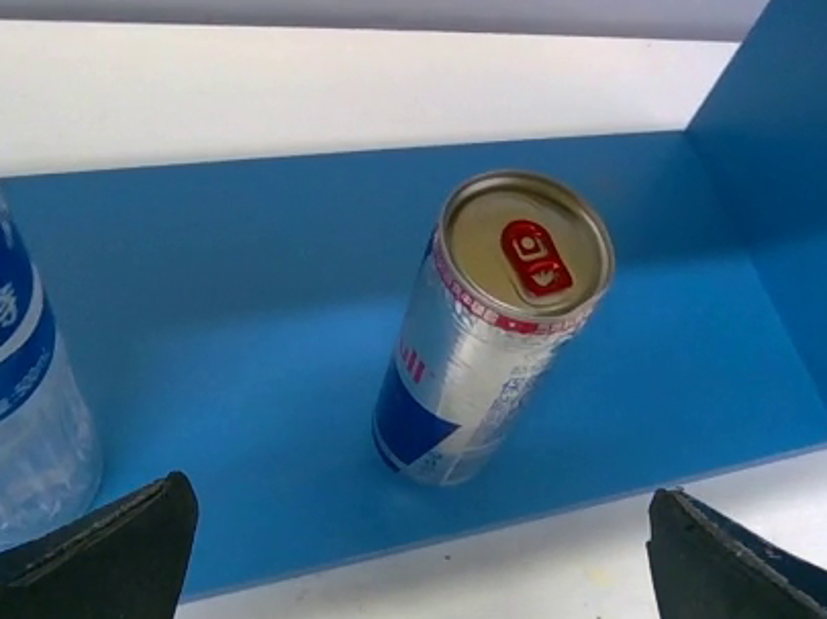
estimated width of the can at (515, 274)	1.8 inches
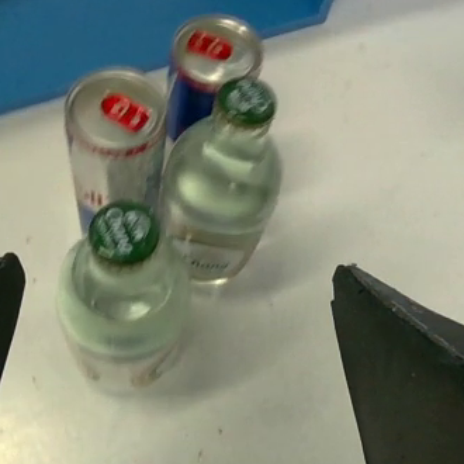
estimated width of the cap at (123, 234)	1.0 inches
